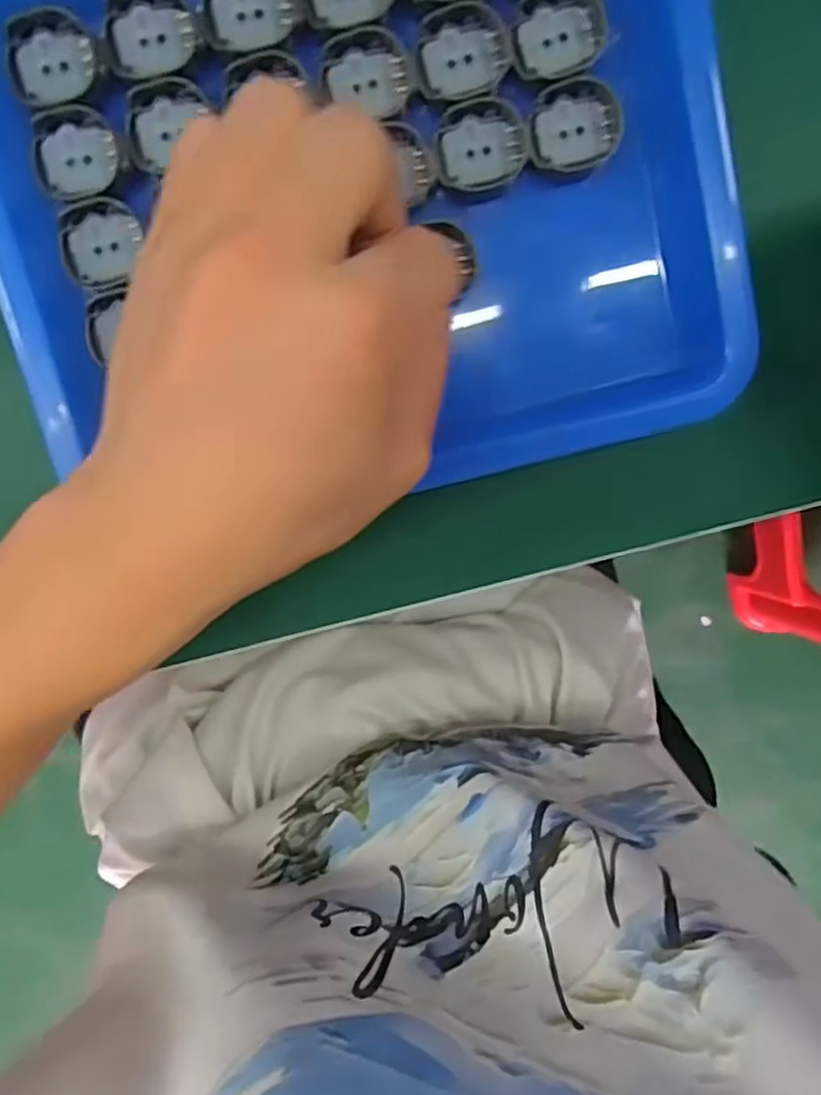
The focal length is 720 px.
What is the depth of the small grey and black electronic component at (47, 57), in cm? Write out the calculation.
Opposite edges: (52, 7), (52, 106)
Real size ≈ 2.9 cm
Size in the image = 106 - 7 = 99 px
Distance = focal length · real size / size in the image = 720 · 2.9 / 99 = 21.1 cm
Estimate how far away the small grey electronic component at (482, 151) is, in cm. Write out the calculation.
Opposite edges: (482, 97), (481, 194)
Real size ≈ 3.0 cm
Size in the image = √((482 - 481)² + (194 - 97)²) = 97 px
Distance = focal length · real size / size in the image = 720 · 3.0 / 97 = 22.3 cm
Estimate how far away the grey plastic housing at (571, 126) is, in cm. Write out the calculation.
Opposite edges: (576, 77), (576, 173)
Real size ≈ 3.0 cm
Size in the image = 173 - 77 = 96 px
Distance = focal length · real size / size in the image = 720 · 3.0 / 96 = 22.5 cm
